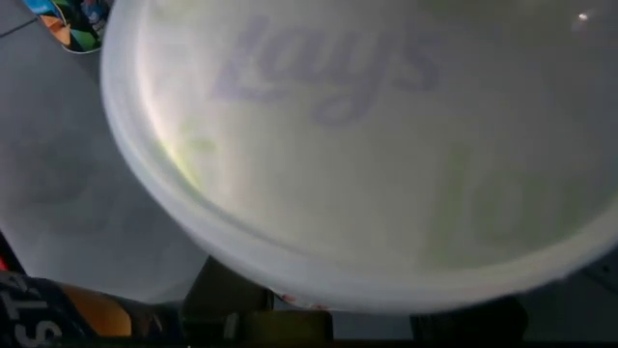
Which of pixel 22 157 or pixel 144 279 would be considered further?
pixel 22 157

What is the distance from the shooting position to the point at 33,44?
0.366 metres

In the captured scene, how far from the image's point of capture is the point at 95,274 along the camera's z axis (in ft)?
0.769

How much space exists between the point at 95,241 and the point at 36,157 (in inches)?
4.45

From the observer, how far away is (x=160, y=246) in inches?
9.59

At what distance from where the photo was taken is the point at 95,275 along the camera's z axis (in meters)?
0.234

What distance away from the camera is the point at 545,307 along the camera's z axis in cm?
21.8

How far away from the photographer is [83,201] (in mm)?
265

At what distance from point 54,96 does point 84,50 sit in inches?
2.33

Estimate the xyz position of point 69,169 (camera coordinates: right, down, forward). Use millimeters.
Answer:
(-210, -4, 281)

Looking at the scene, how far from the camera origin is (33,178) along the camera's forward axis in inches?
10.90

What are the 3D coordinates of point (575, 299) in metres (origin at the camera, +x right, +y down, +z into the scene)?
(0.188, 0.087, 0.221)

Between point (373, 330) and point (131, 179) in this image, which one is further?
point (131, 179)

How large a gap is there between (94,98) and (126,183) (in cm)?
11.6

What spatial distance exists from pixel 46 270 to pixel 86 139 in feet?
0.396

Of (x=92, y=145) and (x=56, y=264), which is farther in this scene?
(x=92, y=145)

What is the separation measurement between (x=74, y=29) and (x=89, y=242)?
0.735 ft

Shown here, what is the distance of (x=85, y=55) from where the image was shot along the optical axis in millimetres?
355

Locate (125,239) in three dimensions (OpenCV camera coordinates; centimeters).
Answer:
(-14.1, 5.0, 24.7)

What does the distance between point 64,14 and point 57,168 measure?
0.153m

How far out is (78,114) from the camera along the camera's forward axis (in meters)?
0.312
